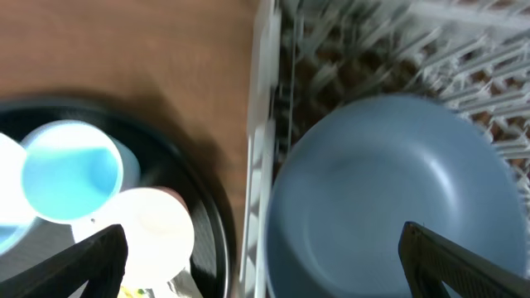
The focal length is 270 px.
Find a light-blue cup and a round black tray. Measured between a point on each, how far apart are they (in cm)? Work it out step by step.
Light-blue cup: at (81, 166), depth ≈ 26.8 cm
Round black tray: at (28, 112), depth ≈ 27.2 cm
Offset across the image ≈ 8.0 cm
Depth offset = 27.2 - 26.8 = 0.4 cm
Total distance = √(offset across the image² + depth offset²) = √(8.0² + 0.4²) = 8.0 cm
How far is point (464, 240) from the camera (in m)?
0.224
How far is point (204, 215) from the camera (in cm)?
29.9
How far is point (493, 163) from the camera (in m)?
0.205
